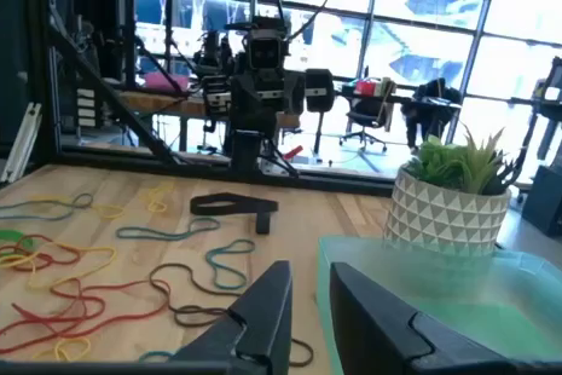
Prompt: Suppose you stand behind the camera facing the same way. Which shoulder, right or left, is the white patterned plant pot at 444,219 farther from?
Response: left

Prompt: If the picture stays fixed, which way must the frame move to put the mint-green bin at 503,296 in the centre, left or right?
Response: right

